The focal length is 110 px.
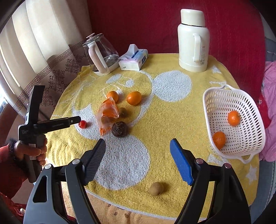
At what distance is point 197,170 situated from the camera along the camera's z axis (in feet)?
0.217

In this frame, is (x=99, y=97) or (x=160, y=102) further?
(x=99, y=97)

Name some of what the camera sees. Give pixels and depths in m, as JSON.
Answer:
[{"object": "dark brown fruit", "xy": [119, 128], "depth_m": 0.250}, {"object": "yellow towel", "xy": [172, 120], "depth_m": 0.252}, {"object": "orange plastic bag", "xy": [107, 114], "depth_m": 0.250}]

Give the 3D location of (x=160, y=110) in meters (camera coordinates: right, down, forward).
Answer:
(0.063, -0.008, 0.279)

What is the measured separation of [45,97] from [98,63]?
43.1 cm

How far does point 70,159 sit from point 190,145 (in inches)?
12.66

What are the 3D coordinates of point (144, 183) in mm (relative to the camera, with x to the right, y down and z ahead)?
(15, 144, 184)

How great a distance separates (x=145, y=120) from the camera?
272mm

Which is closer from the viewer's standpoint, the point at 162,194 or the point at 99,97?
the point at 162,194

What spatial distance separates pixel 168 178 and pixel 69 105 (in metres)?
0.452

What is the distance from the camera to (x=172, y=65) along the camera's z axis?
15.37 inches

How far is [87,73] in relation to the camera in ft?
1.684

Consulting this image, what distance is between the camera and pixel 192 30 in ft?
0.725

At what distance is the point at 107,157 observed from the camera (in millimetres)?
235

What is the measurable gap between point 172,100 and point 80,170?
0.902ft

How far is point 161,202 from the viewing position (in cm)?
14.5

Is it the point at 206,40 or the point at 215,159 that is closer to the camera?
the point at 215,159

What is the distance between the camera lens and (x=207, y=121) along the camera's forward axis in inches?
6.10
